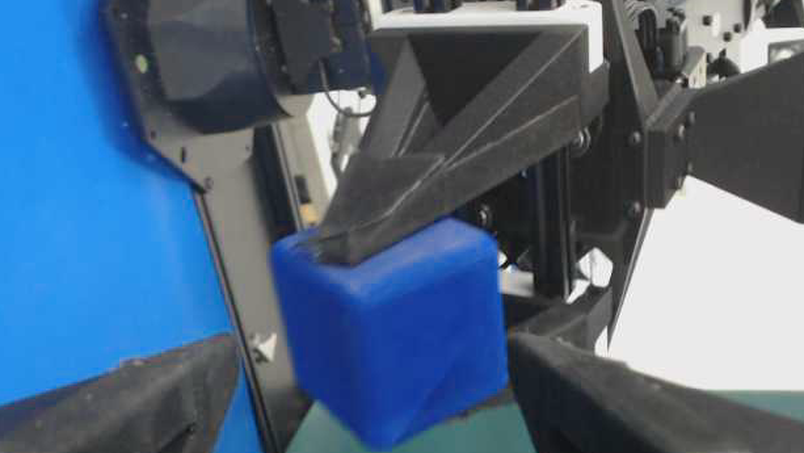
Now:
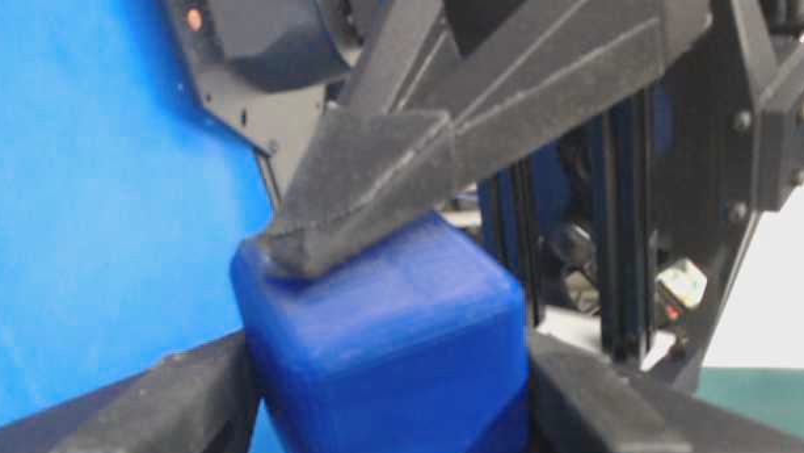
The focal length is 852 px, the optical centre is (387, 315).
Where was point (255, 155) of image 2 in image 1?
[191, 190]
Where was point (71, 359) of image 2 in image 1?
[24, 374]
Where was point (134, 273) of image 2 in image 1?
[81, 296]
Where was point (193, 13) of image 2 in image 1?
[140, 58]
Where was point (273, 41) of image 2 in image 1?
[213, 86]
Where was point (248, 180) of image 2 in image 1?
[185, 214]
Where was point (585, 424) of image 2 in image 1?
on the gripper
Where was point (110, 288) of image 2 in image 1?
[60, 308]
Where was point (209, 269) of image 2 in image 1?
[148, 296]
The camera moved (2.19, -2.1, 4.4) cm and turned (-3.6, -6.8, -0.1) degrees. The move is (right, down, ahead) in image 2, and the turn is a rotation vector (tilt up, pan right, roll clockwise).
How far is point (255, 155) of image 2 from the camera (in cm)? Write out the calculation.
In image 1: (191, 190)
Lens distortion: small
With the camera's turn undone = (191, 190) rotated by (3.6, 6.8, 0.1) degrees = (294, 137)
Disparity in x = 294 − 255 = 39 px
Pixels from centre = 294 − 387 = -93 px
Depth = (focal length × move right − pixels from centre × move ahead) ÷ disparity = (852 × 2.19 − (-93) × 4.4) ÷ 39 = (1865.88 − (-409.2)) ÷ 39 = 2275.08 ÷ 39 = 58.3 cm
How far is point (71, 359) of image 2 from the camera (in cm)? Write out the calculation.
In image 1: (24, 374)
Lens distortion: small
With the camera's turn undone = (24, 374) rotated by (3.6, 6.8, 0.1) degrees = (139, 318)
Disparity in x = 139 − 71 = 68 px
Pixels from centre = 139 − 387 = -248 px
Depth = (focal length × move right − pixels from centre × move ahead) ÷ disparity = (852 × 2.19 − (-248) × 4.4) ÷ 68 = (1865.88 − (-1091.2)) ÷ 68 = 2957.08 ÷ 68 = 43.5 cm
